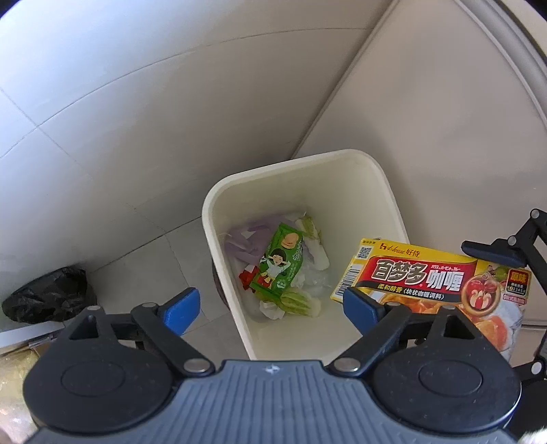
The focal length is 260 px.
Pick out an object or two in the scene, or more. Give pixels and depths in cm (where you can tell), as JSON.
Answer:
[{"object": "bin", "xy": [379, 191], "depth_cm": 30.6}, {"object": "green snack wrapper", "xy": [280, 263], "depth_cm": 44.4}, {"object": "box", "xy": [421, 273]}, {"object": "tiled floor", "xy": [103, 154], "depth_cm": 24.2}, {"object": "black bag", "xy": [48, 295]}]

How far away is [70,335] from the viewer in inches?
2.42

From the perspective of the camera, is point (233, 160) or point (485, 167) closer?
point (485, 167)

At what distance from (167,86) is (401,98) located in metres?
0.252

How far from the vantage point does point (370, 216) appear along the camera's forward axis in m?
0.329

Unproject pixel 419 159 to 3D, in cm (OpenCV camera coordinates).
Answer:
(16.9, -8.7, 25.2)

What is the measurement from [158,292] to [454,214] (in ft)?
2.311

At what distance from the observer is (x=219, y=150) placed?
1.265 ft

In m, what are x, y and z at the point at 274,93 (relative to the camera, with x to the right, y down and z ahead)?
(-0.002, -0.192, 0.309)

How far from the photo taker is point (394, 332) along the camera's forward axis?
0.239 feet

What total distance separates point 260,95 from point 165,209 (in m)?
0.306

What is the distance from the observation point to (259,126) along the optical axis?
0.370 metres

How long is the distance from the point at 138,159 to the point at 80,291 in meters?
0.476

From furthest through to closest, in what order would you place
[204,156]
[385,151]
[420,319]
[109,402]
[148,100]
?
[204,156] → [385,151] → [148,100] → [420,319] → [109,402]

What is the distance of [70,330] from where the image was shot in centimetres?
6.4

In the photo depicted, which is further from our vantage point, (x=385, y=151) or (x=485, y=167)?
(x=385, y=151)

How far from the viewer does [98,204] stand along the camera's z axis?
0.332 meters

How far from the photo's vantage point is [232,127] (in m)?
0.342
